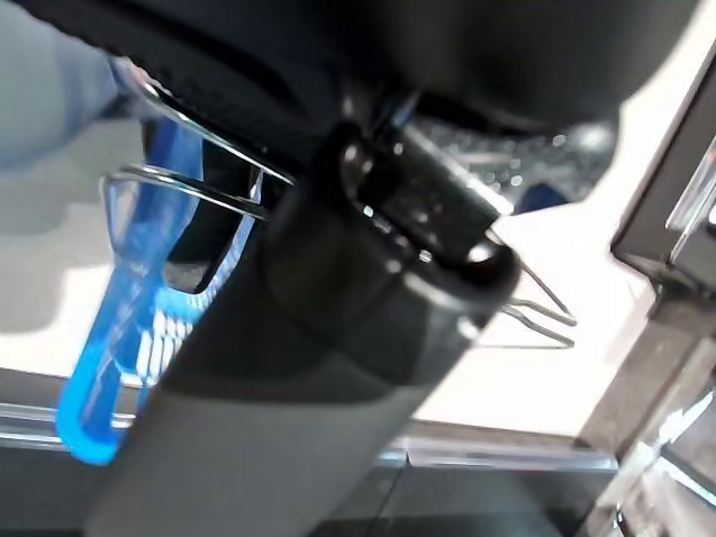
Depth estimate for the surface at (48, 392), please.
Along the camera's viewing axis, the surface at (48, 392) is 48.6 centimetres out.
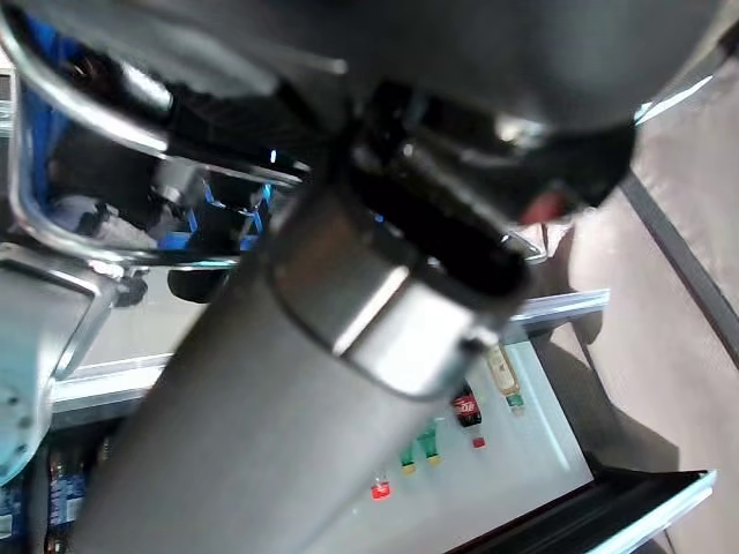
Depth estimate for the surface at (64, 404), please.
Along the camera's viewing axis, the surface at (64, 404) is 43.1 centimetres out.
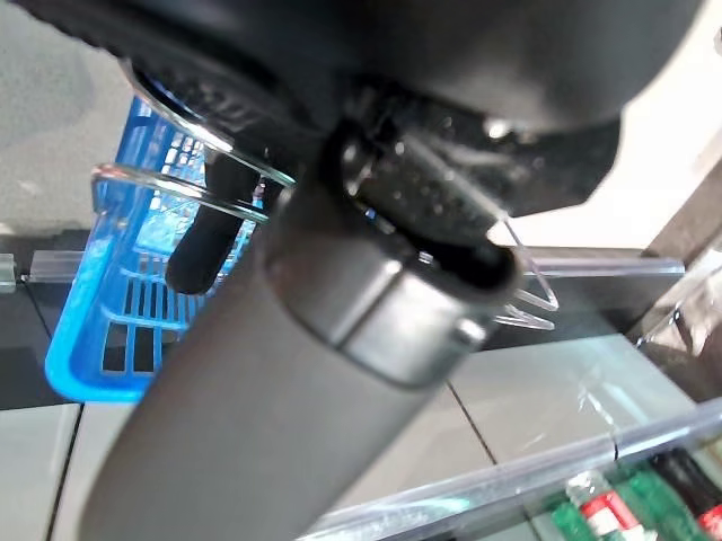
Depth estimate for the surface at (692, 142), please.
Along the camera's viewing axis, the surface at (692, 142) is 92.5 centimetres out.
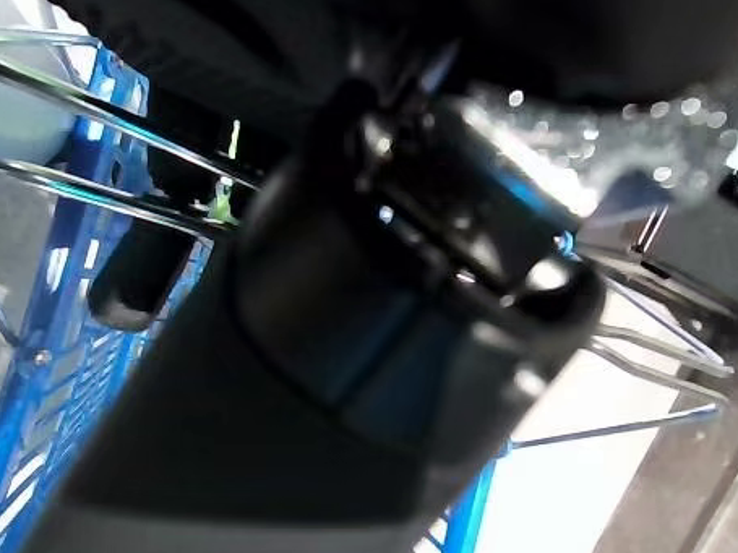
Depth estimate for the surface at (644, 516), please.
Along the camera's viewing axis, the surface at (644, 516) is 80.1 centimetres out.
